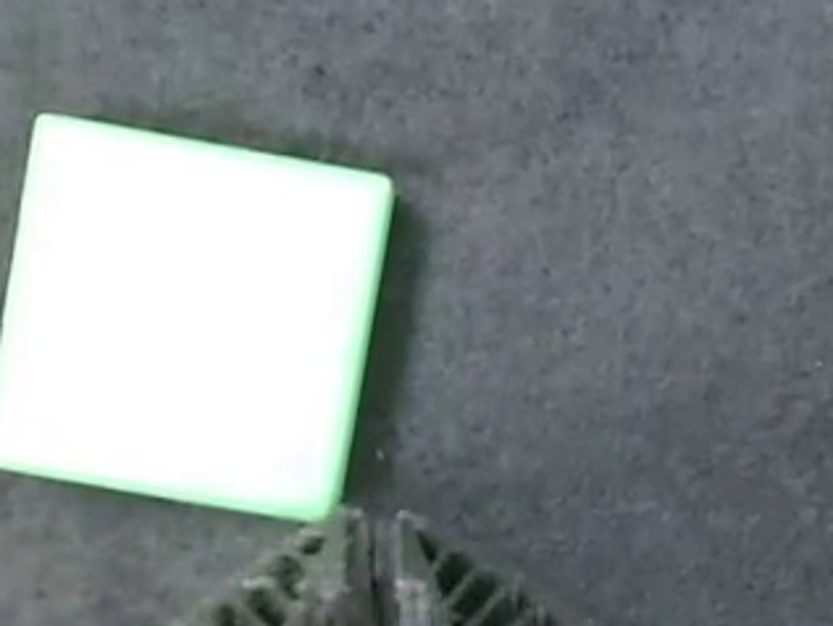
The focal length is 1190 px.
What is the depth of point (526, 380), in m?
0.131
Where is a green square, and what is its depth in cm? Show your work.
Pixel: (190, 314)
Edges: (8, 288), (365, 351)
Apparent span = √((365 - 8)² + (351 - 288)²) = 363 px
True span ≈ 3.6 cm
Depth = focal length × true span / apparent span = 1190 × 3.6 / 363 = 11.8 cm
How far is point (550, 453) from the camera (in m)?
0.131
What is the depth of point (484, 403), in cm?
13.1
